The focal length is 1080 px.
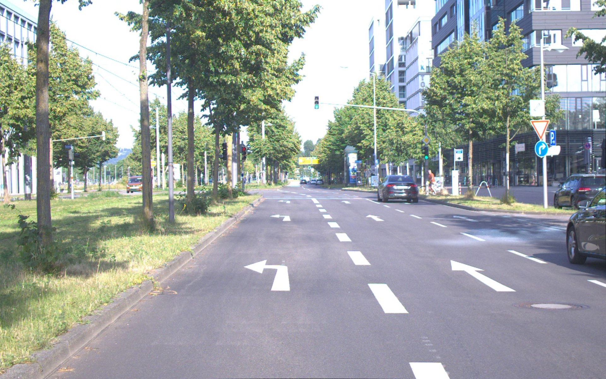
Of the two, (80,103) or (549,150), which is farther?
(80,103)

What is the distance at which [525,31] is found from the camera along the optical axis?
144 ft

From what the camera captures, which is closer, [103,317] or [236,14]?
[103,317]

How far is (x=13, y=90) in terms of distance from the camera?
52.4 meters

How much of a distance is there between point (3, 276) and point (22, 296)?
2.78 metres

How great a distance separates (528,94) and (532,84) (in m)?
0.49

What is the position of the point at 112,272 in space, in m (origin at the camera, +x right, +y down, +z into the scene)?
(-2.51, 1.15, 14.42)

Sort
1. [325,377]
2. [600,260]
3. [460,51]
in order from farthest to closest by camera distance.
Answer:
[460,51] → [600,260] → [325,377]

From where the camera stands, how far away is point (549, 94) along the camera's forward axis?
145 ft

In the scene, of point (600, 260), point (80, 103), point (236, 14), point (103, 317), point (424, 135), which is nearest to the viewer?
point (103, 317)

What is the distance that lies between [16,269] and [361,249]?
8.09m

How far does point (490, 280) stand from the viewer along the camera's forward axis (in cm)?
1545

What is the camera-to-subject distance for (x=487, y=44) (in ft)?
174

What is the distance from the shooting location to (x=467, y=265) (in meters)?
17.8

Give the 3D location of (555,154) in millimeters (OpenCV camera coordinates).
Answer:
(9446, -1142, 40151)

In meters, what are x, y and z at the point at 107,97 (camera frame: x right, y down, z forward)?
(-11.34, -5.13, 63.49)

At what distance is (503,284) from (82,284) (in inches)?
224

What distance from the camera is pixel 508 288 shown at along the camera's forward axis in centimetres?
1437

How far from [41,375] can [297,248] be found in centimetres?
1399

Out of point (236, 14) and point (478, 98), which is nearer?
point (236, 14)

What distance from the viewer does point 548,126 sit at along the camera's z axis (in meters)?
40.0

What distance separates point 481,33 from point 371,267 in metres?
37.3

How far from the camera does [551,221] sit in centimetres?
3346
